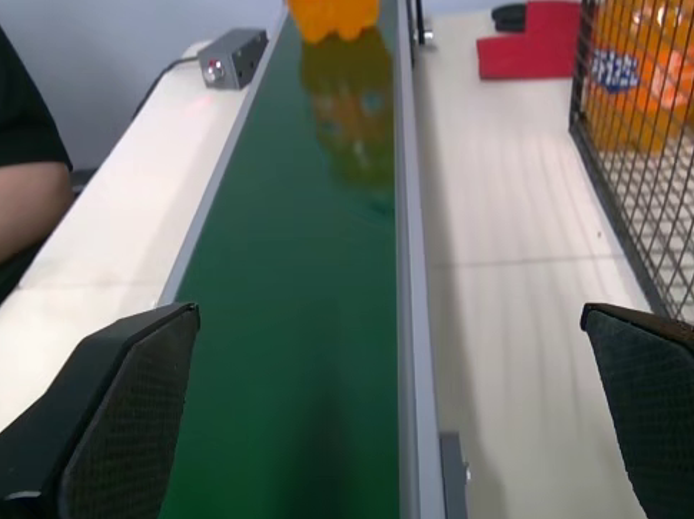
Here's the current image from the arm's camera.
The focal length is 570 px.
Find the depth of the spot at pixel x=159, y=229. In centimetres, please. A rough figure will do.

38 centimeters

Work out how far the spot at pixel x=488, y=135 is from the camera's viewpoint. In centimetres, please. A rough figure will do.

40 centimeters

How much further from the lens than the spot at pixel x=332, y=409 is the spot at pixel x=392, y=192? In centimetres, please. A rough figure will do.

8 centimeters

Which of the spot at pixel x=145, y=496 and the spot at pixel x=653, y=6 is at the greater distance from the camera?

the spot at pixel x=653, y=6

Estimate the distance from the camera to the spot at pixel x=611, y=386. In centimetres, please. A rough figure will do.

9 centimeters

